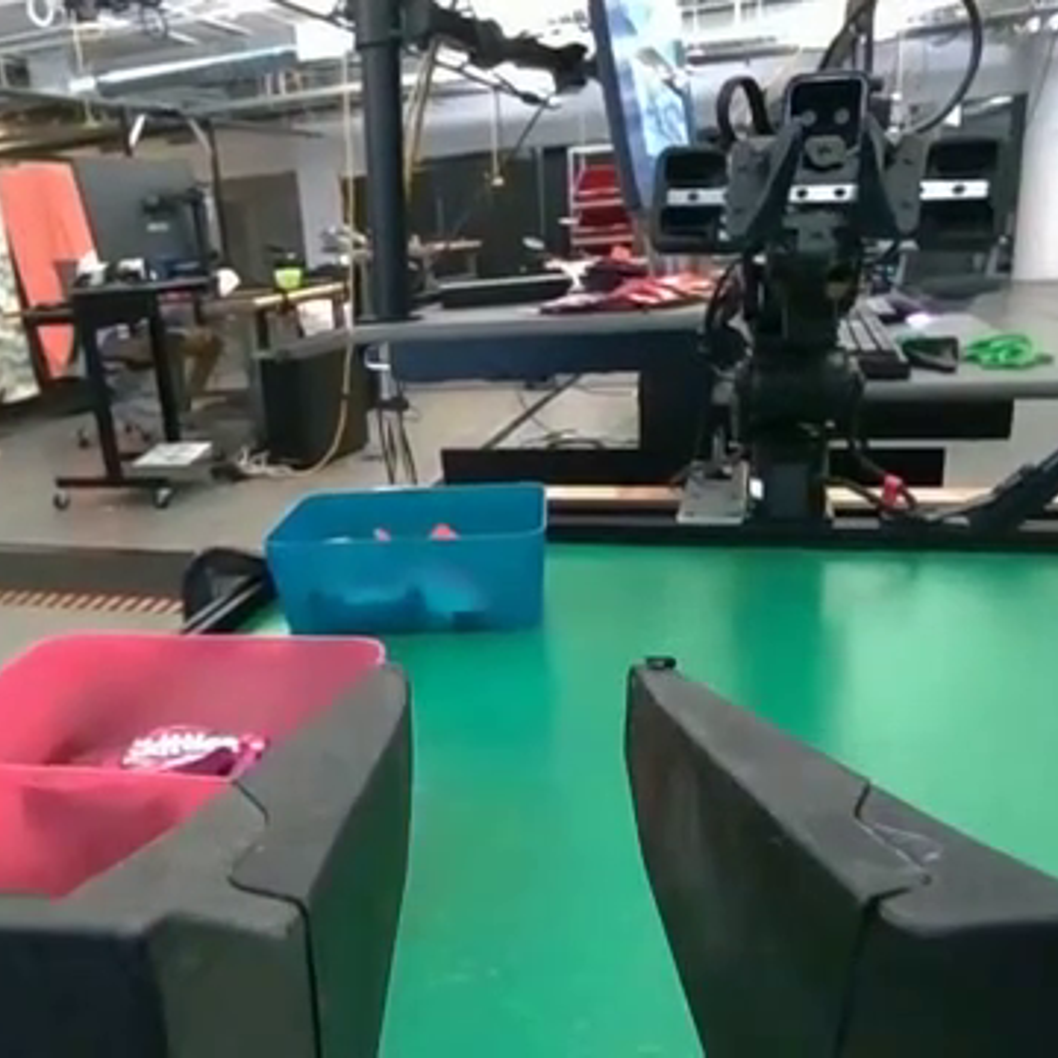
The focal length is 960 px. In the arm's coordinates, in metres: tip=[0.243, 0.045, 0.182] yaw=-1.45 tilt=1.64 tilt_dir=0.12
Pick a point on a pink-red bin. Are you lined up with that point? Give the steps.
Pink-red bin: pixel (36, 812)
Spot straight below the gripper: below the picture
Gap right in the picture ≈ -0.175 m
Gap up in the picture ≈ 0.223 m
Picture right, in the arm's axes = (cos(yaw), sin(yaw)) = (cos(-1.45), sin(-1.45)) = (0.121, -0.993)
Picture up, in the arm's axes = (-sin(yaw), cos(yaw)) = (0.993, 0.121)
Move = gap right × picture right + gap up × picture up = -0.175 × (0.121, -0.993) + 0.223 × (0.993, 0.121) = (0.200, 0.201) m
New position = tip + move = (0.243, 0.045) + (0.200, 0.201) = (0.443, 0.246) m
Distance to move = √(0.200² + 0.201²) = 0.284 m
Lined up (within 0.02 m)? 0.284 ≥ 0.02, so no
